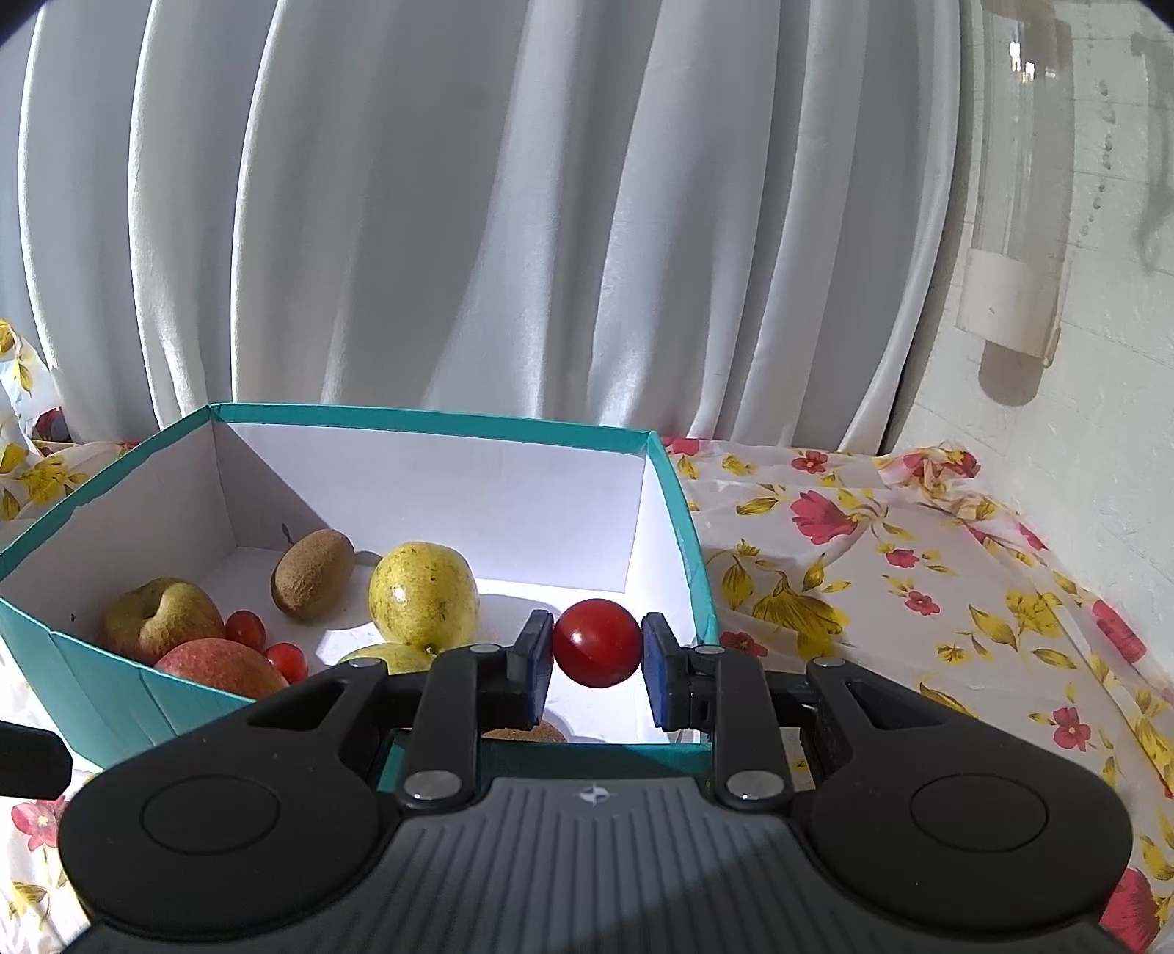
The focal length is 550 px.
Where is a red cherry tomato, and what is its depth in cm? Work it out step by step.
Location: (596, 641)
Endpoints: (597, 598), (597, 687)
Apparent size = 687 - 598 = 89 px
Physical size ≈ 2.2 cm
Depth = focal length * physical size / apparent size = 550 * 2.2 / 89 = 13.6 cm
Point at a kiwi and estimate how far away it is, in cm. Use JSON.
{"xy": [312, 574], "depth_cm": 27.2}
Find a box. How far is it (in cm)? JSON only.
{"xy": [560, 514], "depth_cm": 31.4}
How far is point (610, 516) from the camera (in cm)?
31.4
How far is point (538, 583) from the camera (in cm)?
33.7
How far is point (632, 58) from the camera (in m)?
0.37
